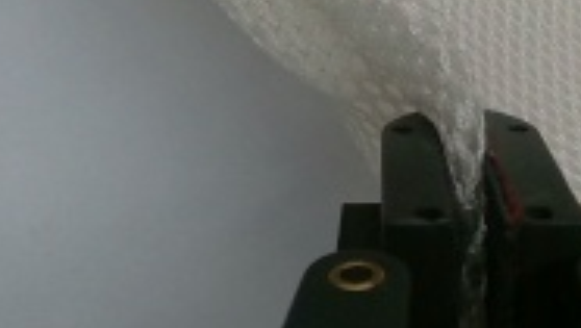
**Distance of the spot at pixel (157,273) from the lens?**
0.147 meters

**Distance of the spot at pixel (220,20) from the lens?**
0.173 meters

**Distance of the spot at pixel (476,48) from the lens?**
0.163 meters

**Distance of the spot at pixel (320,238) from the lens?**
0.149 meters

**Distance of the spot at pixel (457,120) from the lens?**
0.106 meters

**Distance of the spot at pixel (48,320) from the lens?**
0.144 meters

